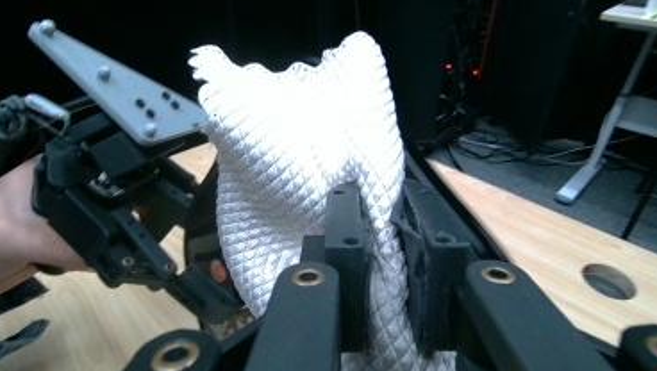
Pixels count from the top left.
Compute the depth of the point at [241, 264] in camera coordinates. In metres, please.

approx. 0.127 m

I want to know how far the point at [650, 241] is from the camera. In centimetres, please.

approx. 135.4 cm

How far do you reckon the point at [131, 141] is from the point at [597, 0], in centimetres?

approx. 175.5 cm

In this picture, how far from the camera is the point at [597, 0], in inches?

approx. 54.9 in

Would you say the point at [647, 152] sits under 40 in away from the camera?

no

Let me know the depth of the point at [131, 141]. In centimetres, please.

approx. 20.3 cm

